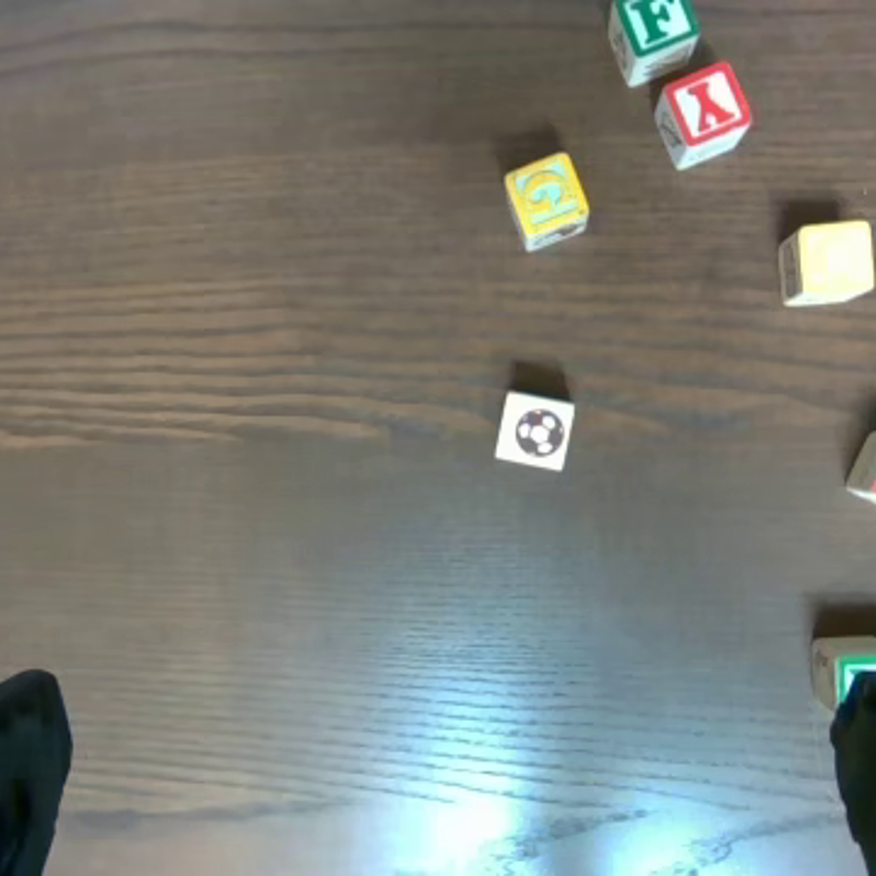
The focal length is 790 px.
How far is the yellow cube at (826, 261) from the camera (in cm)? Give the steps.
Real span ≈ 3.4 cm
Edges: (823, 224), (831, 304)
Span in the image = sqrt((831 - 823)^2 + (304 - 224)^2) = 80 px
Depth = focal length * real span / span in the image = 790 * 3.4 / 80 = 33.6 cm
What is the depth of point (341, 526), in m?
0.394
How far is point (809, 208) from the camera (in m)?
0.367
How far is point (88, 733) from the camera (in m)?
0.410
